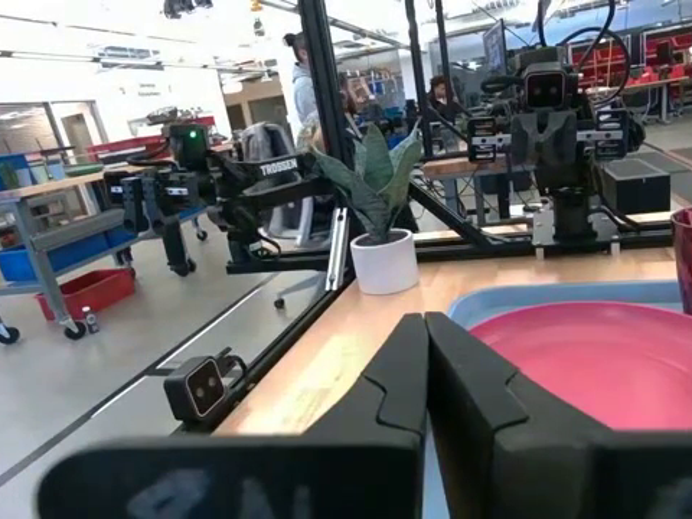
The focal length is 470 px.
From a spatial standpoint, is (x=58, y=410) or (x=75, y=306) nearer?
(x=58, y=410)

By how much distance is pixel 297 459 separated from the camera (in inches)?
1.36

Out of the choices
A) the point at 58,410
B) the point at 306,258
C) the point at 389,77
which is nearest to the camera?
the point at 306,258

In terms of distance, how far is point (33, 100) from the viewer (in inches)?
216.98

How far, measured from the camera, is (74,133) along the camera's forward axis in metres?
5.72

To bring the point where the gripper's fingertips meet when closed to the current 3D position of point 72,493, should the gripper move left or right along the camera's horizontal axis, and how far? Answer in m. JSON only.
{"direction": "left", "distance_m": 0.040}

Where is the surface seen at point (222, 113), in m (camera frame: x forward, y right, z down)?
(5.867, -1.499, -1.798)

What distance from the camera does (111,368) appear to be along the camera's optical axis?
9.418 ft

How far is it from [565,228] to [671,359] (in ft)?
1.19

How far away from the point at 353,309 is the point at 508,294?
0.23 metres

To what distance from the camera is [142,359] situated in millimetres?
2912

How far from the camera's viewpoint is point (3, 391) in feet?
9.48

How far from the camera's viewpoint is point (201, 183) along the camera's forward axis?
897mm

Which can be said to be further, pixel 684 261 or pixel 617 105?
pixel 617 105

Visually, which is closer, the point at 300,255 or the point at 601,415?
the point at 601,415

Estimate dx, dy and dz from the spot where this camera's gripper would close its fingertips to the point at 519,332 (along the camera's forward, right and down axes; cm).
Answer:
(35.8, 15.9, 5.6)

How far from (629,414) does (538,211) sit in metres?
0.46

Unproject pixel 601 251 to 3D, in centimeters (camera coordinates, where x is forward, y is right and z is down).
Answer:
(68.9, 39.6, -1.2)

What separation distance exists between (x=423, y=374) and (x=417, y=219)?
2.513ft

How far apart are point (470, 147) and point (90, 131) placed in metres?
6.23

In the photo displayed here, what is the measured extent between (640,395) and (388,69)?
211.23 inches

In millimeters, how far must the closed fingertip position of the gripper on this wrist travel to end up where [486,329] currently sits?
380

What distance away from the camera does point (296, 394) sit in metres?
0.48

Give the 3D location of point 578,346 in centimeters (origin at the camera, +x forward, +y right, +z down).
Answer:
(44.1, 23.0, 8.6)

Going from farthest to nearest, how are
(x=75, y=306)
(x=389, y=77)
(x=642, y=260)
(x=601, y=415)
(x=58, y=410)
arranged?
(x=389, y=77) > (x=75, y=306) > (x=58, y=410) > (x=642, y=260) > (x=601, y=415)

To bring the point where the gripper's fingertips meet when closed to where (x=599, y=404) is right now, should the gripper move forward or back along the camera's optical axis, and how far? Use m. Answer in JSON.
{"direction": "forward", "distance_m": 0.246}

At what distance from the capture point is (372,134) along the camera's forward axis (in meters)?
0.67
